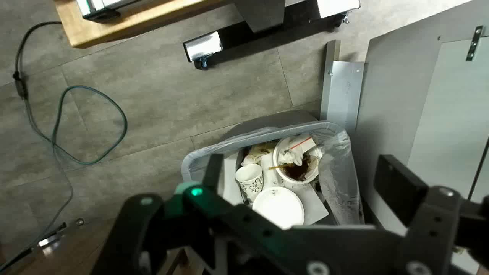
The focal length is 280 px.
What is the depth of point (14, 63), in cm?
125.2
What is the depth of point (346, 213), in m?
0.677
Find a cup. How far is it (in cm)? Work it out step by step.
Position in the image: (250, 186)
Edges: (245, 165), (257, 195)
Apparent size = sqrt((257 - 245)**2 + (195 - 165)**2) = 32 px
True size ~ 10.3 cm
Depth = focal length * true size / apparent size = 280 * 10.3 / 32 = 90.1 cm
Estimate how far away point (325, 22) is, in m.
1.041
